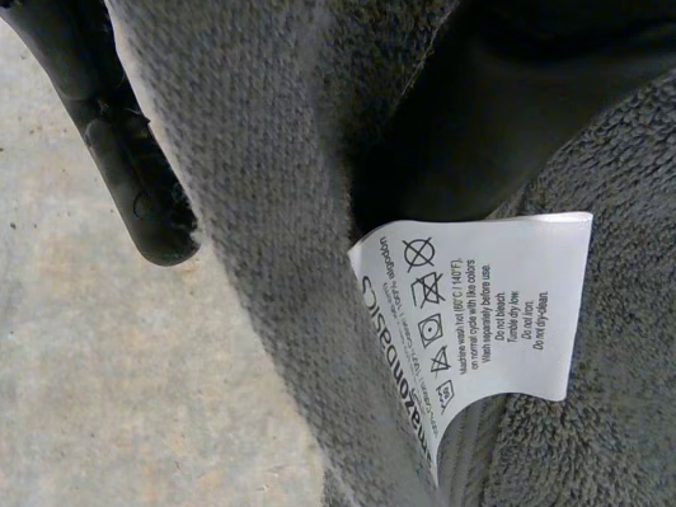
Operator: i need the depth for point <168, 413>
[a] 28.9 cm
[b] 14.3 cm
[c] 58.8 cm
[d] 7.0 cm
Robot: c
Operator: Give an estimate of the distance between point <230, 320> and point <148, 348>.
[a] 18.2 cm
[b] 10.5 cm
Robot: b
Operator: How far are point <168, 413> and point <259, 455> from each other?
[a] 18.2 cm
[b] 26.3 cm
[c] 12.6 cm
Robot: c
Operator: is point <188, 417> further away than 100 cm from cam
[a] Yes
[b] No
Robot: b
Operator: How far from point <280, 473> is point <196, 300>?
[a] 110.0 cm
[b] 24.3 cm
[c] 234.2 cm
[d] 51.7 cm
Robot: b
